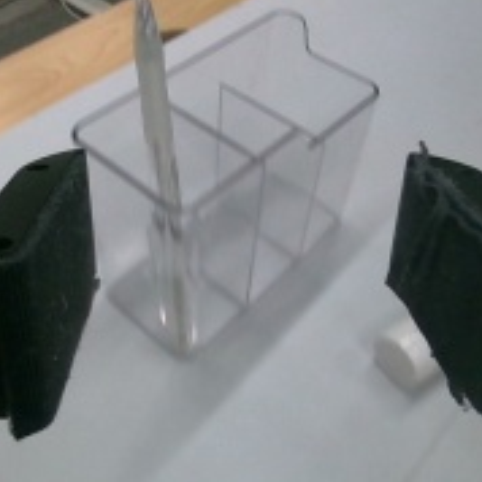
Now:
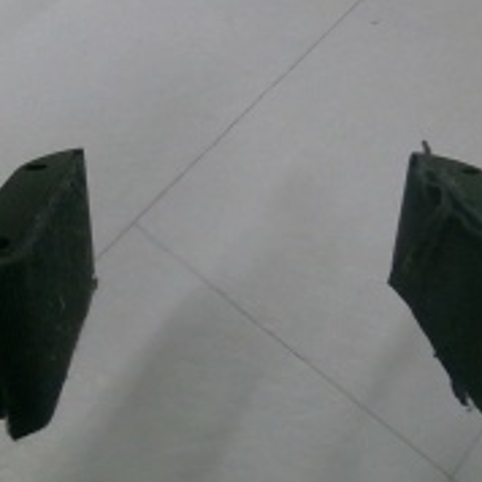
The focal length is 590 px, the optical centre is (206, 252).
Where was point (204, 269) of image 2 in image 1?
out of view
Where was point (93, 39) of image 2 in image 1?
out of view
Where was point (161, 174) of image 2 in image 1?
out of view
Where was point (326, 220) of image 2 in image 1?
out of view
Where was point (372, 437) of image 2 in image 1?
out of view
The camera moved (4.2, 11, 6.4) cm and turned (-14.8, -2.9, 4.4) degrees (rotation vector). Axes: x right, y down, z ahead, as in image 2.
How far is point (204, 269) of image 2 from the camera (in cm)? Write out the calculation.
Same point in image 1: out of view, so can't triangulate
Estimated depth ≈ 14.5 cm
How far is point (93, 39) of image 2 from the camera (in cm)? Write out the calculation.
Same point in image 1: out of view, so can't triangulate
Estimated depth ≈ 17.9 cm
